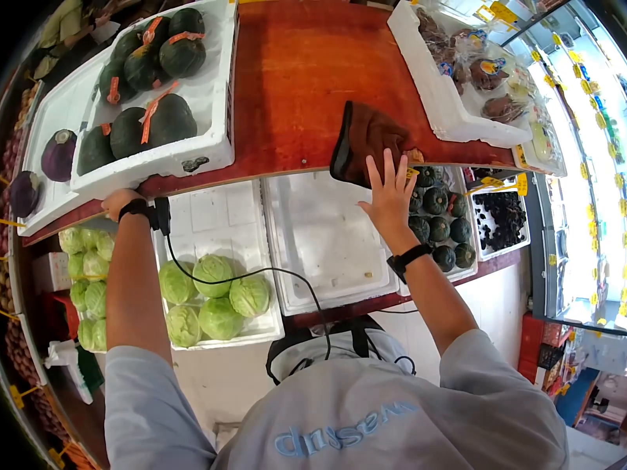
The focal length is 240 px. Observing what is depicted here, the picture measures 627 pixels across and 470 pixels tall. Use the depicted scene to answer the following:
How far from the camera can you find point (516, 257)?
1079mm

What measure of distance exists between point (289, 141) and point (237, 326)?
0.580m

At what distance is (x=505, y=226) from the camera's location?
3.223ft

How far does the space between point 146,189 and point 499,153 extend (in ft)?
2.978

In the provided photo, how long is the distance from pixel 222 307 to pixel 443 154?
0.756 metres

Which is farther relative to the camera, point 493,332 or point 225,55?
point 493,332

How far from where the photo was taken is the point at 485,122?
394 mm

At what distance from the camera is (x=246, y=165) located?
16.77 inches

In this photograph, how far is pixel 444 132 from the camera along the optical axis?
451 millimetres

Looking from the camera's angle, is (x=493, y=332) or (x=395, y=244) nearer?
(x=395, y=244)

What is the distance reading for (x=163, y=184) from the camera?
0.398 metres

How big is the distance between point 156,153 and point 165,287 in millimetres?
508

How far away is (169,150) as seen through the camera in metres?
0.303

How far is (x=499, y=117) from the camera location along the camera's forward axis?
1.469ft

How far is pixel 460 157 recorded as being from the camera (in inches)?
19.85

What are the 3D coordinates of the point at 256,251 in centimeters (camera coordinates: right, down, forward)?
(-20.3, 5.7, 83.5)

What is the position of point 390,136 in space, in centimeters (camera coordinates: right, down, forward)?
(15.1, -20.1, 44.0)

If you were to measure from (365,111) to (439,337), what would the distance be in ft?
1.466

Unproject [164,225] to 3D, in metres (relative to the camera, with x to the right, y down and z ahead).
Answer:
(-0.272, -0.020, 0.376)

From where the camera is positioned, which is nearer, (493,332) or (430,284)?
(430,284)

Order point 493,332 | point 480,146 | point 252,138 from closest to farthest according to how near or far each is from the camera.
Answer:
point 252,138
point 480,146
point 493,332

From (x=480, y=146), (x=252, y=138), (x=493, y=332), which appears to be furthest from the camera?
(x=493, y=332)

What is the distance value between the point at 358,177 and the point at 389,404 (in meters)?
0.392
